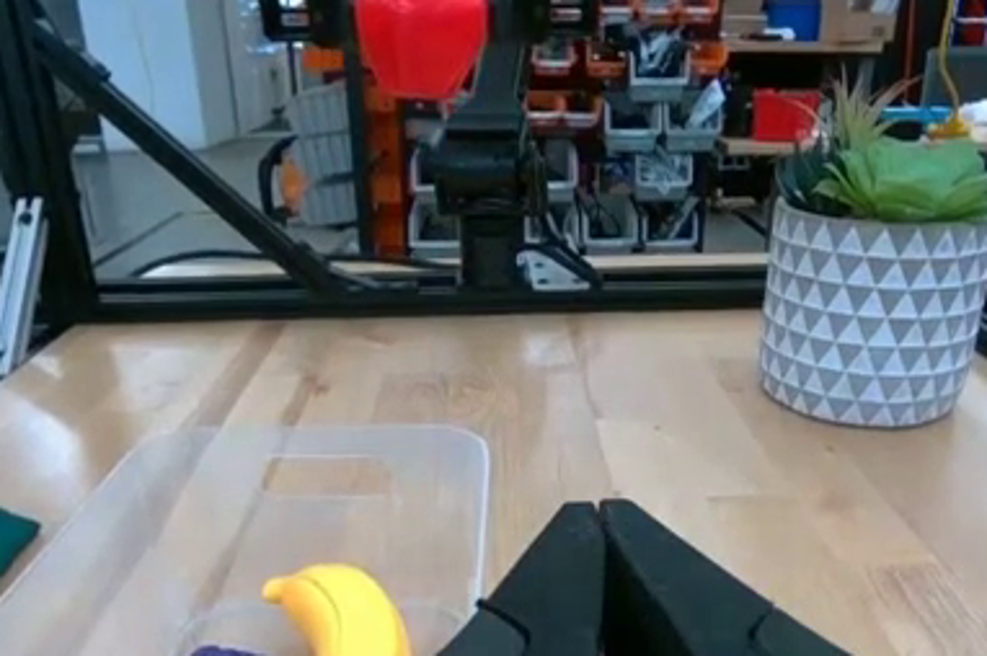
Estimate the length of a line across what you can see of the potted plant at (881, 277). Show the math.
Real span ~ 16.6 cm
Edge pixels: (865, 426), (896, 141)
Apparent span = sqrt((896 - 865)**2 + (426 - 141)**2) = 287 px
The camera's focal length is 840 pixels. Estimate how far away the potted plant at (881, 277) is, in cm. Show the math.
Distance = focal length * real span / apparent span = 840 * 16.6 / 287 = 48.6 cm
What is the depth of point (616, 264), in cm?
78.0
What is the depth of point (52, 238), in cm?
66.6
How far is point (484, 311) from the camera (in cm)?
70.9
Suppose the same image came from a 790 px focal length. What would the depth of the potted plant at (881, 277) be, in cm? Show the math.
Distance = focal length * real span / apparent span = 790 * 16.6 / 287 = 45.7 cm
